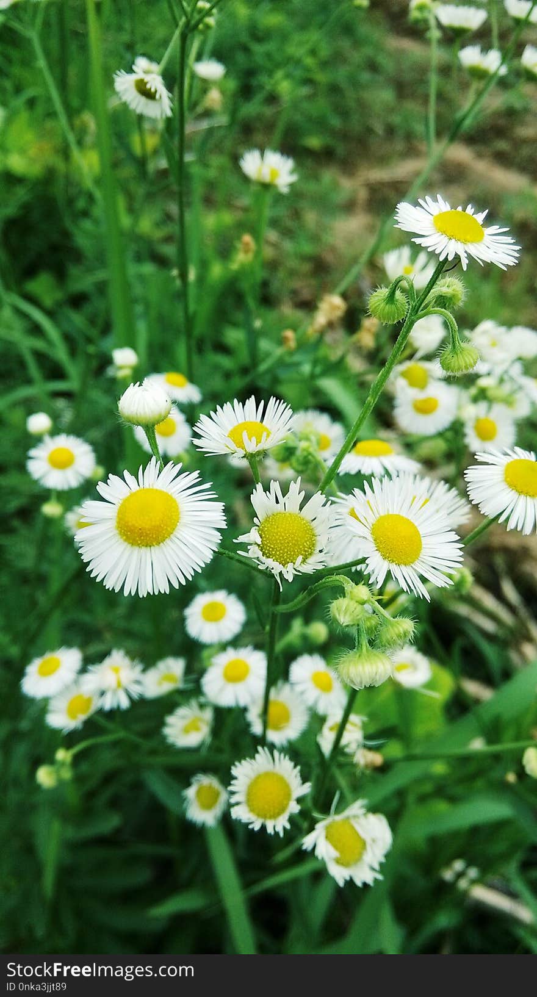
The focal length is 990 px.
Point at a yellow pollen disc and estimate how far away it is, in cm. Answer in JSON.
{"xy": [146, 517], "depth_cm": 12.8}
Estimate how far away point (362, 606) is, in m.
0.122
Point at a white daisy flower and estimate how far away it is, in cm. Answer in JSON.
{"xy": [151, 529], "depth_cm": 12.8}
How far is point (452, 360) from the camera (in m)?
0.130
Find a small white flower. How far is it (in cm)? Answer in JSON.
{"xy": [266, 791], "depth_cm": 15.3}
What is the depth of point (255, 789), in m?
0.153
